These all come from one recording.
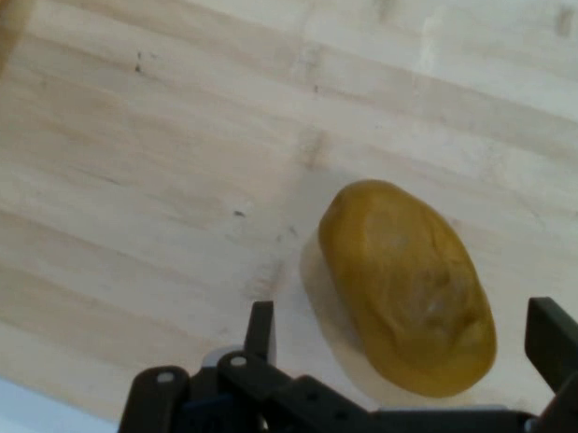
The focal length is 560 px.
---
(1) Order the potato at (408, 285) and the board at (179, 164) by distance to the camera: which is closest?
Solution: potato
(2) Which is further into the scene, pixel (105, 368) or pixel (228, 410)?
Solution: pixel (105, 368)
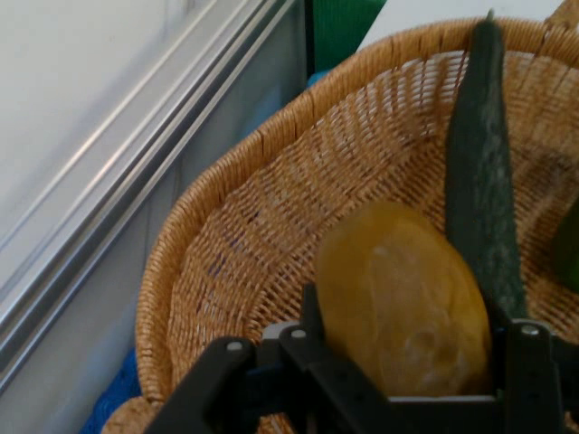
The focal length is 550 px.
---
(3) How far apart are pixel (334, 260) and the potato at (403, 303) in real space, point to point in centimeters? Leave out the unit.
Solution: 2.4
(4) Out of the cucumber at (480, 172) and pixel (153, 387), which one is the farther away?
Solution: cucumber at (480, 172)
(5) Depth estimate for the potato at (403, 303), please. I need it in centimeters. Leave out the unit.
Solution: 13.9
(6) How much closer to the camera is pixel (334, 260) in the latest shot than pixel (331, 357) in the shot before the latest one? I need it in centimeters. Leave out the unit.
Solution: 10.9
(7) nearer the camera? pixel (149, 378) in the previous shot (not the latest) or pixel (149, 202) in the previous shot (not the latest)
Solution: pixel (149, 378) in the previous shot (not the latest)
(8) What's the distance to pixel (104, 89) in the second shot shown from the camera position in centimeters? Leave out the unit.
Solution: 50.0
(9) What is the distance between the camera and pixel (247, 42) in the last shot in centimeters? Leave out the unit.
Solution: 58.8
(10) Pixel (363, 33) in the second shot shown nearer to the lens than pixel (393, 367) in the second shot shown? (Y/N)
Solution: N.
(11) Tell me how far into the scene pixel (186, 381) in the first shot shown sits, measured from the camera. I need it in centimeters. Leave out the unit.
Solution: 12.1
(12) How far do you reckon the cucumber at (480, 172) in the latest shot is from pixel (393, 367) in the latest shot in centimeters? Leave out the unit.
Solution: 18.7
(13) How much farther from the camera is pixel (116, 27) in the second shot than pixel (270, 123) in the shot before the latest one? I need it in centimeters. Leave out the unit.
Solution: 19.5
